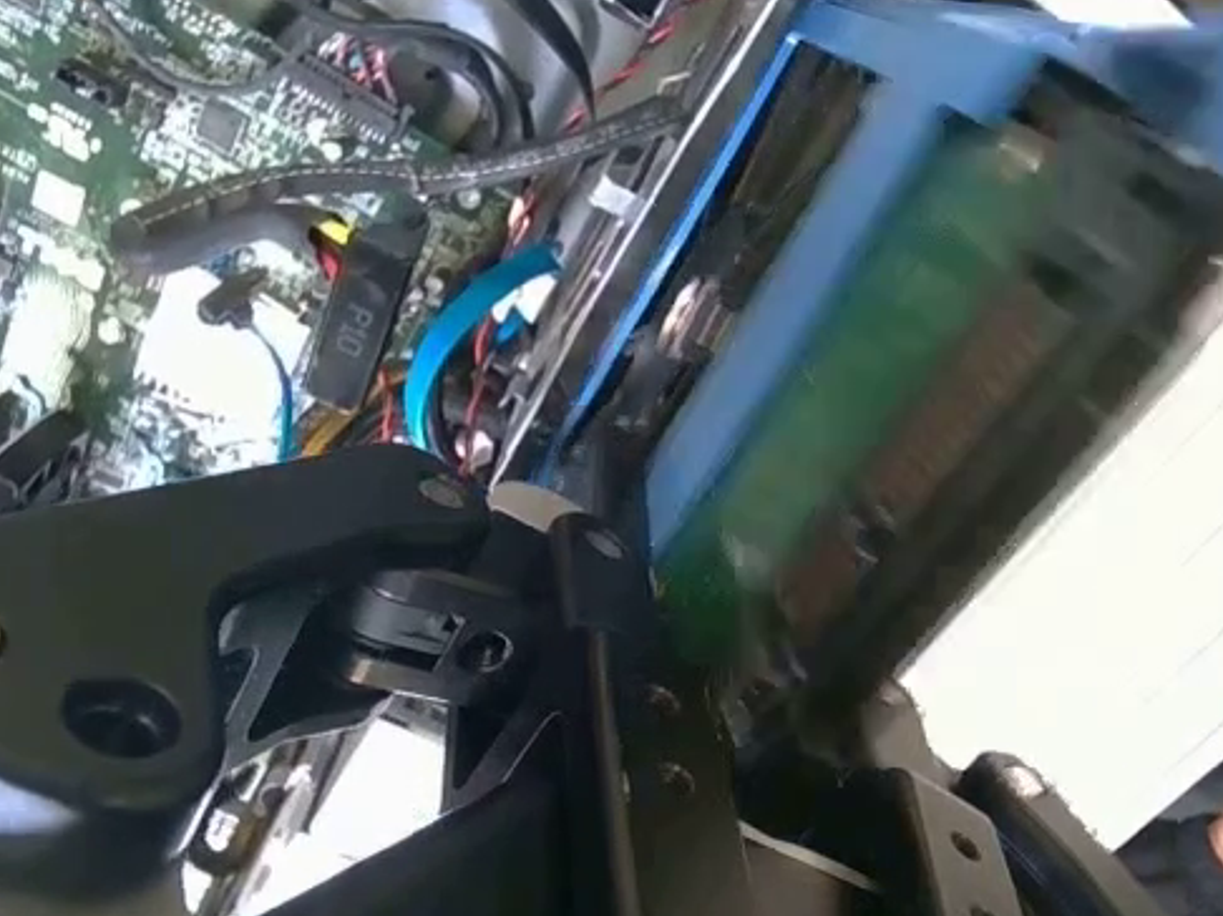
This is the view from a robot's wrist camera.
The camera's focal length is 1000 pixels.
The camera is 12.4 inches above the table.
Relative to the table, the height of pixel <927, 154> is 7.8 inches.
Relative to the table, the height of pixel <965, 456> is 9.1 inches.
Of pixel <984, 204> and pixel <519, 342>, pixel <984, 204> is higher.
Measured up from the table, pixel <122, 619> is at 10.0 inches.
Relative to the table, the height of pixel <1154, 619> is 0.0 inches.
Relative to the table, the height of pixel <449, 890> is 10.5 inches.
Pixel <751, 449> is 8.0 inches above the table.
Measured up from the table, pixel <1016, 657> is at 0.0 inches.
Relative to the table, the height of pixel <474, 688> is 9.1 inches.
